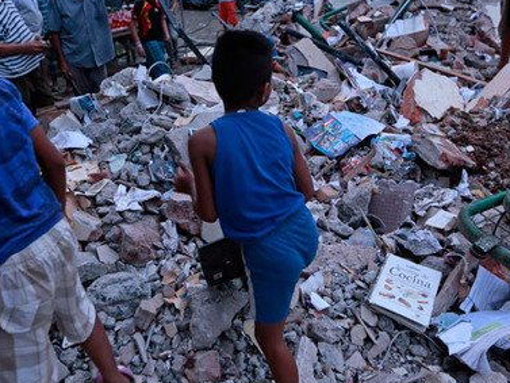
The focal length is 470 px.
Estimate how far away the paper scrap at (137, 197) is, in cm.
294.7
